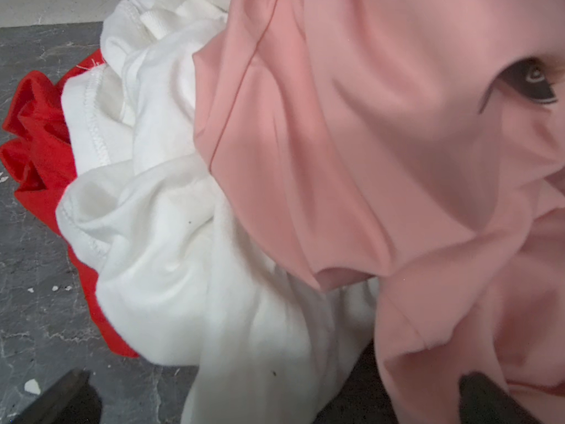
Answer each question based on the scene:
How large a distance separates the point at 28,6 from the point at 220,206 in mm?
441

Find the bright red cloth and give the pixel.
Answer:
[37,156]

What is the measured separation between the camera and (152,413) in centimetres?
16.9

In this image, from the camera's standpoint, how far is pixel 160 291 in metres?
0.139

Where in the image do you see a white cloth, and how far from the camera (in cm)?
[172,256], 13.8 cm

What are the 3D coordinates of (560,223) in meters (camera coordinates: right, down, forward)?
(0.114, 0.004, 0.154)

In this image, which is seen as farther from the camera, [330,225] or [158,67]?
[158,67]

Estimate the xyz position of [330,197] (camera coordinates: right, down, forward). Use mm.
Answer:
(15, -5, 120)

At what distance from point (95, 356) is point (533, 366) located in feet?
0.600

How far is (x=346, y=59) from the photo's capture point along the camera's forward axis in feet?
0.356

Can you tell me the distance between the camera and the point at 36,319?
0.646 feet

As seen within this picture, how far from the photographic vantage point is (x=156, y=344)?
0.140 m

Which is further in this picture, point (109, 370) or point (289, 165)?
point (109, 370)

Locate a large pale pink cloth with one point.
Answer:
(430, 102)

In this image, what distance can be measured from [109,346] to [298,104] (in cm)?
14.3

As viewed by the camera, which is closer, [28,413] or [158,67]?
[28,413]

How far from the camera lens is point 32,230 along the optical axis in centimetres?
22.9

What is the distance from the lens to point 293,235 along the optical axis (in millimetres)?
123

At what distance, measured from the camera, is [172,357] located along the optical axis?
14.0 centimetres

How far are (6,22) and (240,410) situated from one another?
503 mm
